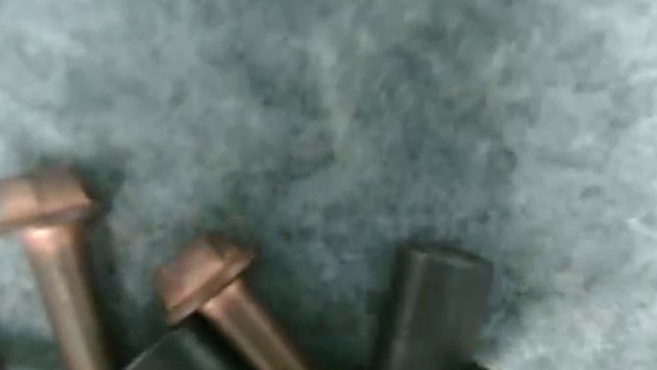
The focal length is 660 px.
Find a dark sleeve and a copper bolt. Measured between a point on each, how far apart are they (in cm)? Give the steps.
Dark sleeve: pixel (427, 334), depth ~ 11.0 cm
Copper bolt: pixel (242, 313), depth ~ 11.4 cm
Difference across the image ~ 3.2 cm
Depth difference = 11.4 - 11.0 = 0.4 cm
Straight-line distance = sqrt(difference across the image**2 + depth difference**2) = sqrt(3.2**2 + 0.4**2) = 3.2 cm
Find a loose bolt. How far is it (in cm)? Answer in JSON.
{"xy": [61, 284], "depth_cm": 11.5}
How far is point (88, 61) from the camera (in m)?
0.12
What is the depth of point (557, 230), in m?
0.12
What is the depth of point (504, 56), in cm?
11.7
